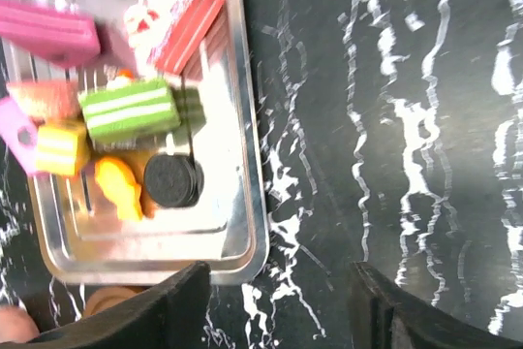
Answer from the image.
Query: To move the silver steel tray at pixel (89,246) farther from the middle of the picture, which way would it have to go, right or left?
Result: left
Query: Is the statement 'the pink sweet at pixel (16,129) is to the right of the gripper, as the camera sees it' true or false?
Result: false
